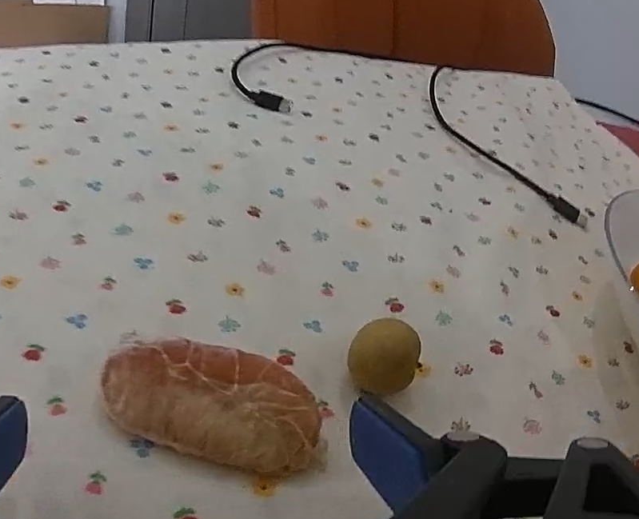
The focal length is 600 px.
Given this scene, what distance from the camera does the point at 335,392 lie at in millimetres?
207

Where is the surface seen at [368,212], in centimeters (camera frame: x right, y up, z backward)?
(2.5, 2.3, -29.9)

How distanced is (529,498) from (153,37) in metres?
1.678

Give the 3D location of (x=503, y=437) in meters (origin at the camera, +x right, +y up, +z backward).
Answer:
(0.070, -0.064, -0.206)

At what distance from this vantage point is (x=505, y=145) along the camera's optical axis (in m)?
0.413

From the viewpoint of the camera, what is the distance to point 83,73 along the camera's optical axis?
1.203 feet

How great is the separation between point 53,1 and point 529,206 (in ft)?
4.809

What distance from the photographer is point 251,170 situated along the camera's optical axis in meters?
0.307

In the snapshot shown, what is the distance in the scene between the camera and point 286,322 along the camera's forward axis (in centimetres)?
22.9

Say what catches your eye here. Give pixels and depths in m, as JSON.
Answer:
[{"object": "flowered tablecloth", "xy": [38, 226], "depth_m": 0.237}, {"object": "peeled citrus segment", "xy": [213, 405], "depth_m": 0.172}, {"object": "small yellow-green fruit", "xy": [384, 366], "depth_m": 0.201}]

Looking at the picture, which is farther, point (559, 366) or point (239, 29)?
point (239, 29)

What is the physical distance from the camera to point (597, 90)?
1.139 m

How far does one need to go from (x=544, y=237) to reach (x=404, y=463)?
9.74 inches

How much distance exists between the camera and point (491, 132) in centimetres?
42.6

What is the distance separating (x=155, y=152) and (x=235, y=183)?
0.049 meters

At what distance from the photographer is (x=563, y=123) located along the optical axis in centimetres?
49.9

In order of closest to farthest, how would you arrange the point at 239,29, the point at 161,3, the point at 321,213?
the point at 321,213 → the point at 161,3 → the point at 239,29

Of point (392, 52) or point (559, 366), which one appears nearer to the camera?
point (559, 366)
